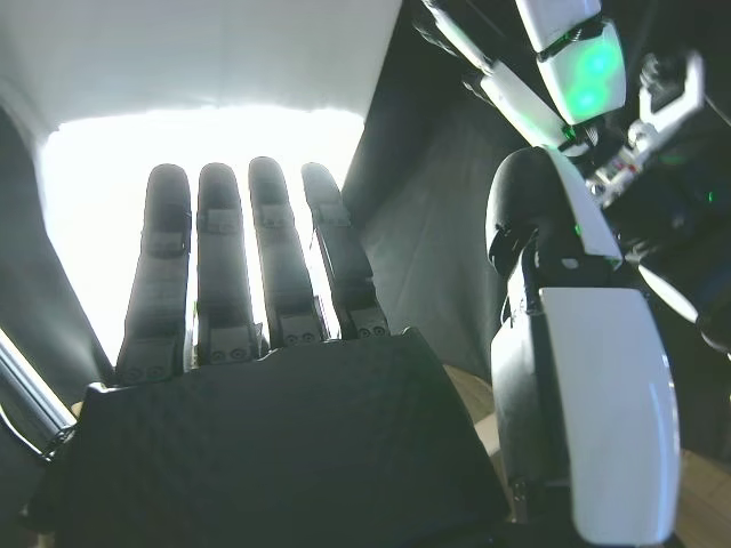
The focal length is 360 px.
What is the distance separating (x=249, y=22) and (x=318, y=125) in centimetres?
18.7

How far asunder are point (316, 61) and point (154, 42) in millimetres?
228

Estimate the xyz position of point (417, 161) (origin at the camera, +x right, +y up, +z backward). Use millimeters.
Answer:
(101, 257, -757)

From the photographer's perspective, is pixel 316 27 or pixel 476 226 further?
pixel 476 226

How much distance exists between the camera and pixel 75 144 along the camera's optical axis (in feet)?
1.572

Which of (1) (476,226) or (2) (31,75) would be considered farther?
(1) (476,226)

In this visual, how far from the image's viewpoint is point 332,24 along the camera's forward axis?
1.764 feet

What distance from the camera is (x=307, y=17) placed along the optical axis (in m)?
0.515

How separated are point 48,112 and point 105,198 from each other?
0.447ft

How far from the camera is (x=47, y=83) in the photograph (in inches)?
16.54

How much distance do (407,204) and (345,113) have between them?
245 mm

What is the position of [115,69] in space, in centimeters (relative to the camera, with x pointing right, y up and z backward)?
(-32.3, 27.5, -44.4)

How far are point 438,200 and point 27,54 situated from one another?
2.229ft

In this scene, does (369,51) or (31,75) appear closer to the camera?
(31,75)

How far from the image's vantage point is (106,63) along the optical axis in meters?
0.436

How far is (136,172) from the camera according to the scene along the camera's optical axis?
0.541 m

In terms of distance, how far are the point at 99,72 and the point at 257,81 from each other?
0.203 metres

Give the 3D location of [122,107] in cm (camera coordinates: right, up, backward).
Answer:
(-33.5, 24.0, -47.7)

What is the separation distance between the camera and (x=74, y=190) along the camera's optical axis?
518 mm

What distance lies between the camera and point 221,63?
0.500m

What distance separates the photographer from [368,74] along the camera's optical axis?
0.615m
